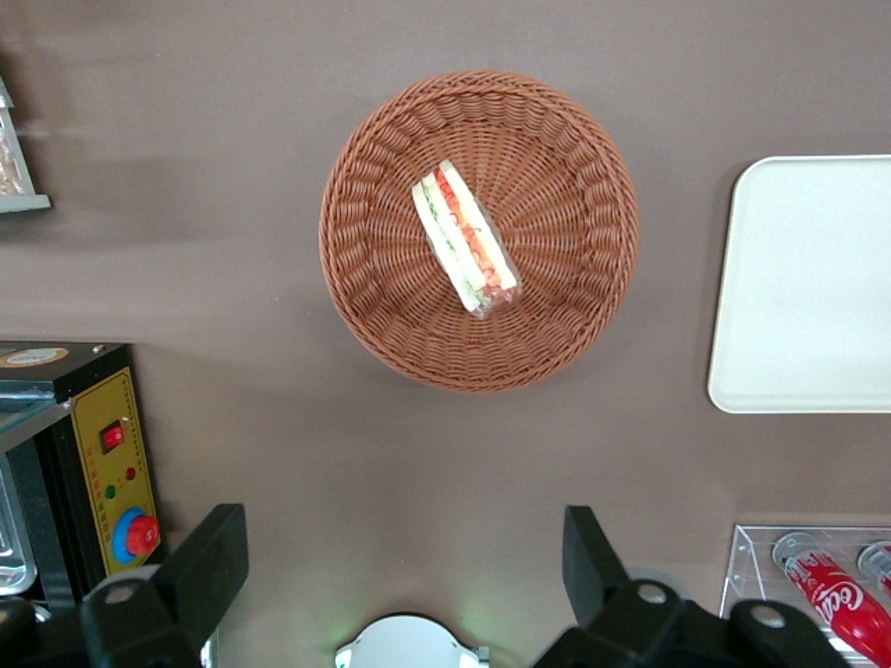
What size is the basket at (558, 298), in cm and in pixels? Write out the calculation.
Real size ≈ 28.9 cm
Edge pixels: (478, 71), (478, 391)
Apparent size = 391 - 71 = 320 px
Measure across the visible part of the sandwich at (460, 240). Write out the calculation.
Real size ≈ 5.3 cm
Edge pixels: (434, 254), (490, 225)
Apparent size = √((490 - 434)² + (254 - 225)²) = 63 px
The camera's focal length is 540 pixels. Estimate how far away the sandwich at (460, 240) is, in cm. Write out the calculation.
Depth = focal length · real size / apparent size = 540 · 5.3 / 63 = 45.4 cm
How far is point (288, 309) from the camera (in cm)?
57.8
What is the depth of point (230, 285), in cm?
57.3
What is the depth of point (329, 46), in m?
0.50
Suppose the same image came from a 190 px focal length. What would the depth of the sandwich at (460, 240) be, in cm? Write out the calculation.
Depth = focal length · real size / apparent size = 190 · 5.3 / 63 = 16.0 cm
